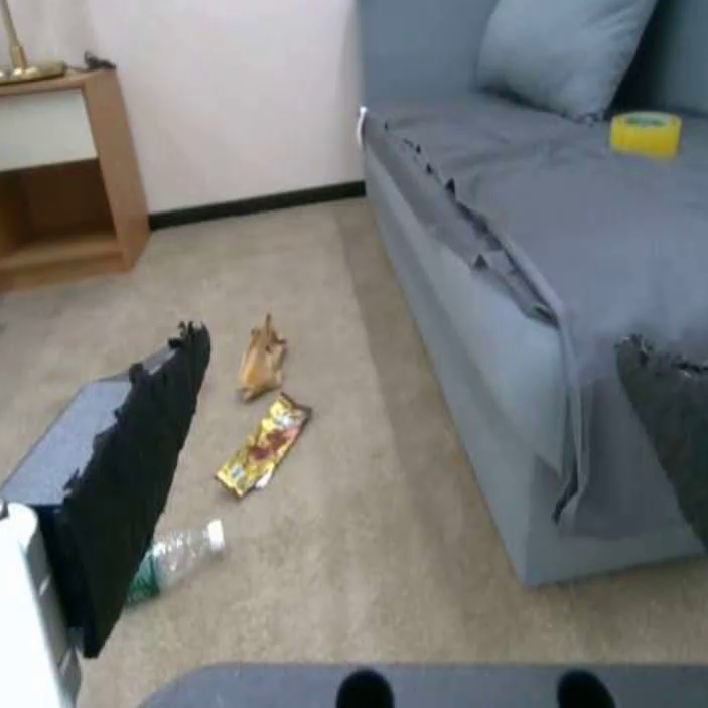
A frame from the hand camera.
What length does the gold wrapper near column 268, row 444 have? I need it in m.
My estimate is 0.197m.

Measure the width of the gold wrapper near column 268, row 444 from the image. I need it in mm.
It measures about 69mm.

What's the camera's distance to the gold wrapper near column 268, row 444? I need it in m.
Approximately 0.891m.

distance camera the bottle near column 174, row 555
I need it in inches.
Roughly 26.9in.

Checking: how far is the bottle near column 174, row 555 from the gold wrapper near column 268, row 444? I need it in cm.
24.1cm

